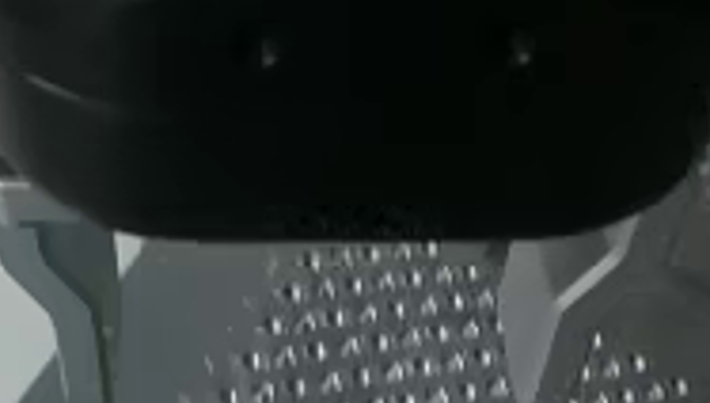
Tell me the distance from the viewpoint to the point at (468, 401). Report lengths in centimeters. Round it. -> about 46 centimeters
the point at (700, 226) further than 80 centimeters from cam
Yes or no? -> no
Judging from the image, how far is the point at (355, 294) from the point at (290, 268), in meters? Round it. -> about 0.03 meters
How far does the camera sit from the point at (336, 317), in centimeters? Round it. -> about 46 centimeters
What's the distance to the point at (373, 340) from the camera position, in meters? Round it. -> about 0.46 meters
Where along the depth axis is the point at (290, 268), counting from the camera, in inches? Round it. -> about 18 inches
